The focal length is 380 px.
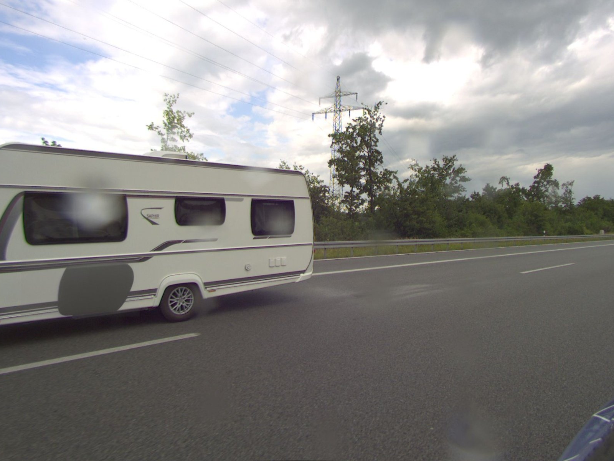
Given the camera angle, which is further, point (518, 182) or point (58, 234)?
point (518, 182)

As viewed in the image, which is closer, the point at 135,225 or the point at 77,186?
the point at 77,186

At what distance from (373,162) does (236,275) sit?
32554 mm

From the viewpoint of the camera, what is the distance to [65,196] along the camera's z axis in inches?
193

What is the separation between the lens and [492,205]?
44.9m

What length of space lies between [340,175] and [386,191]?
14.7 feet

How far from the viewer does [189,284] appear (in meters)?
6.04

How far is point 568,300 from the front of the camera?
7800 millimetres

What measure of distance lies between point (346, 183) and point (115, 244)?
30271mm

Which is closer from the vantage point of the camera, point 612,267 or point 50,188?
point 50,188

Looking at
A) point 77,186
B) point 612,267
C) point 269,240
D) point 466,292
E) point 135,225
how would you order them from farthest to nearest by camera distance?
point 612,267 → point 466,292 → point 269,240 → point 135,225 → point 77,186

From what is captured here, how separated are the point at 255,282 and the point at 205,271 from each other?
1036 mm

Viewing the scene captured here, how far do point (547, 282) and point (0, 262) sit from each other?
1178 cm

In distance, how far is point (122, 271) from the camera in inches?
212

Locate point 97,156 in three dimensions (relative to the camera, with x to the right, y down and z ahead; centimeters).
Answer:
(-288, -97, 516)

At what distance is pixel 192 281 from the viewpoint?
6.10m

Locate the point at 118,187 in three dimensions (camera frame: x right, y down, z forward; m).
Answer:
(-2.67, -0.58, 5.34)

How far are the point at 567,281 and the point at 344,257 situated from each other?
9.05 meters

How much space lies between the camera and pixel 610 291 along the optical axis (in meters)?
9.04

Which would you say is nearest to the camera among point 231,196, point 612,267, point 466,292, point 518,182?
point 231,196

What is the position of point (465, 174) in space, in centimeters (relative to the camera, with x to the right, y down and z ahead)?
(1801, -607, 4369)

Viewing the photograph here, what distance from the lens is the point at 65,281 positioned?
490 cm

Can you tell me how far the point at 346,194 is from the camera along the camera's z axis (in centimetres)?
3493
